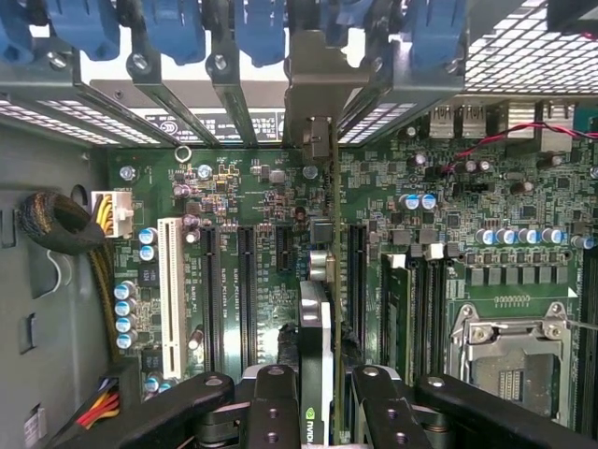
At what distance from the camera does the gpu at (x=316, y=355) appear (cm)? 13.2 cm
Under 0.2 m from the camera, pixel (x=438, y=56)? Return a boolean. true
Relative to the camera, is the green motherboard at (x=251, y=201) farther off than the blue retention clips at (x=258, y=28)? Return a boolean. true
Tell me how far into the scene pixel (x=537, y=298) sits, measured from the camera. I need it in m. 0.218 m
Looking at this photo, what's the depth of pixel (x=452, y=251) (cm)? 19.6 cm
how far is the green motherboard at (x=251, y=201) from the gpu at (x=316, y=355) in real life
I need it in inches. 4.0 in
